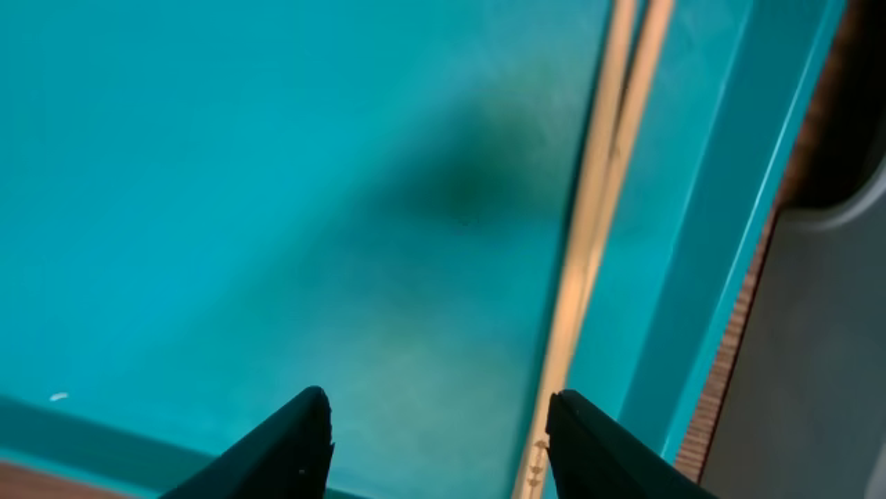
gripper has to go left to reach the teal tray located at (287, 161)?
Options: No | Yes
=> Yes
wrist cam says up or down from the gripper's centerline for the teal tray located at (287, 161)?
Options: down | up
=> up
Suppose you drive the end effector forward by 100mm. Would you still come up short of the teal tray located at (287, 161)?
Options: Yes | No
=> No
